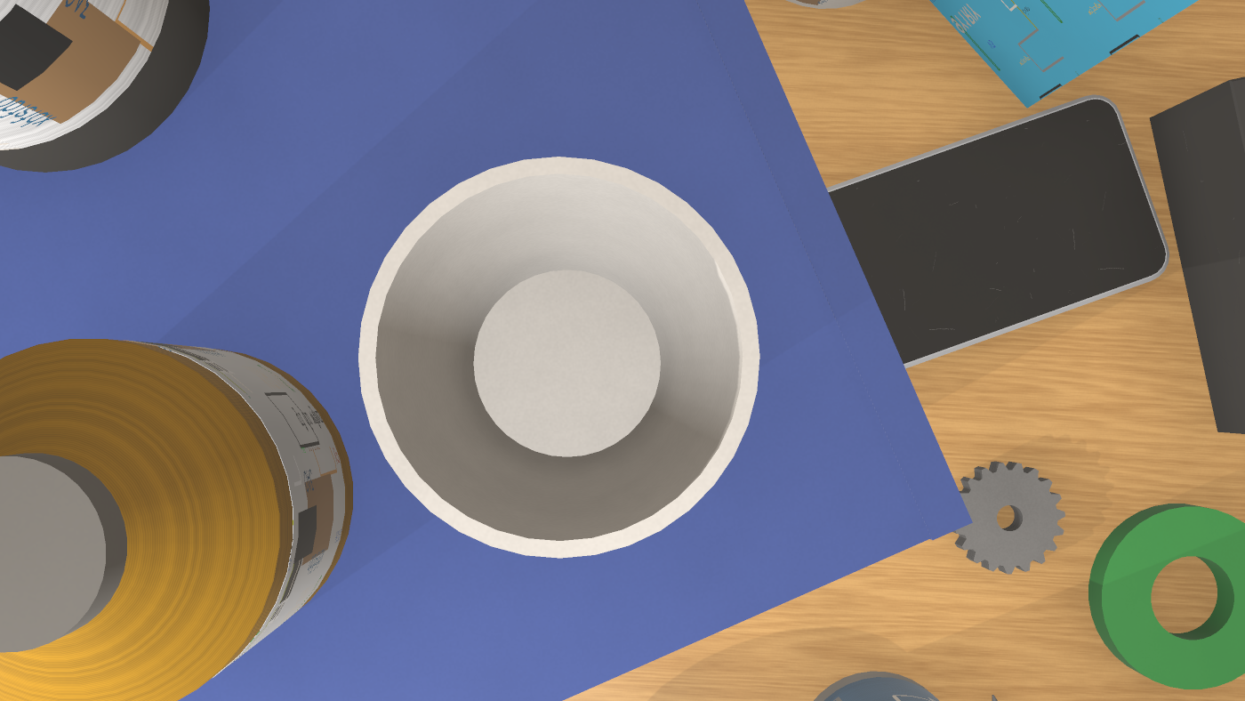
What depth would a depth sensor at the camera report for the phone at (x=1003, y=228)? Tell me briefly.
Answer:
Around 71.9 cm.
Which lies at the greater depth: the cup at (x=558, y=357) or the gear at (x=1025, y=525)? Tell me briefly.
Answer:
Farther: the gear
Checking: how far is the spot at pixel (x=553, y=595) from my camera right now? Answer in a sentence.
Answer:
I'd estimate 43.0 cm.
